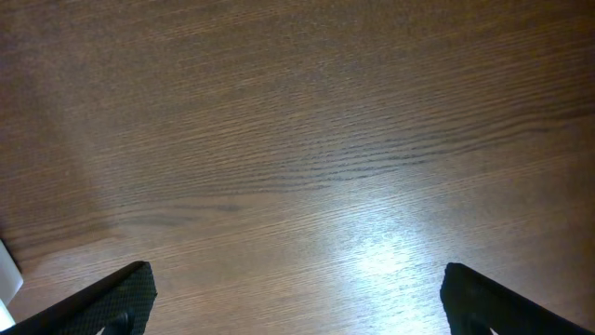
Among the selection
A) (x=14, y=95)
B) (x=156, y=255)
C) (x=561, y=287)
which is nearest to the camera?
(x=14, y=95)

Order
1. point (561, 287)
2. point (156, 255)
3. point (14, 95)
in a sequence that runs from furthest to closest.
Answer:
point (561, 287) → point (156, 255) → point (14, 95)

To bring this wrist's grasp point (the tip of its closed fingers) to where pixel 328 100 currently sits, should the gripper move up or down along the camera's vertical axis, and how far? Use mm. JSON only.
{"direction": "up", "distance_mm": 84}

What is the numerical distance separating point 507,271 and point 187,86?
0.337 m

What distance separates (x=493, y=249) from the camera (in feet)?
0.932

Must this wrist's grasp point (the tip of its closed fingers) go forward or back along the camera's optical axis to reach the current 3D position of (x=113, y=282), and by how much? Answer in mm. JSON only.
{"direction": "back", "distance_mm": 18}

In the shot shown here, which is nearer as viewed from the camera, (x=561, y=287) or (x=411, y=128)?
(x=411, y=128)

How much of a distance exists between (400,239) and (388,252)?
1.6 cm

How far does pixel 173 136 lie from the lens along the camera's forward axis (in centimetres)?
22.5

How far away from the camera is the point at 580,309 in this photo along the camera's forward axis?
12.54 inches

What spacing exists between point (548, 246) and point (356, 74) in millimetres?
255

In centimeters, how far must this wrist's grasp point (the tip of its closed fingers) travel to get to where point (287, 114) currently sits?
15.1

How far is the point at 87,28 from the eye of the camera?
0.198m

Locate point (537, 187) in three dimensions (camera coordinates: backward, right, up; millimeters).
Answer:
(-266, 217, -19)

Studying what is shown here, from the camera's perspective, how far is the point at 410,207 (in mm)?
262

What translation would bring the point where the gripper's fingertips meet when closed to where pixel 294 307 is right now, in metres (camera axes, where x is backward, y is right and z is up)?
(-0.190, 0.000, -0.099)

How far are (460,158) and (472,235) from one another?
7.9cm

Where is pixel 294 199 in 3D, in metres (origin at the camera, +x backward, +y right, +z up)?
(-0.250, 0.000, -0.027)

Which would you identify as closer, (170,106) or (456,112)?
(170,106)

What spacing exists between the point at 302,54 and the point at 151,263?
212 millimetres

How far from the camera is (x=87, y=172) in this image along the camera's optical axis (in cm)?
22.7

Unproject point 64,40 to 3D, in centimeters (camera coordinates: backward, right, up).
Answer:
(-19.9, -15.3, 8.4)

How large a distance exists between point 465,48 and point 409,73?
4.5 cm

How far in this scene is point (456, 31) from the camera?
21.9 centimetres

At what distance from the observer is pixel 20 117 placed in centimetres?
21.1

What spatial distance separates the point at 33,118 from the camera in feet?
0.696

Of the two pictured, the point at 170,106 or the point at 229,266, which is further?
the point at 229,266
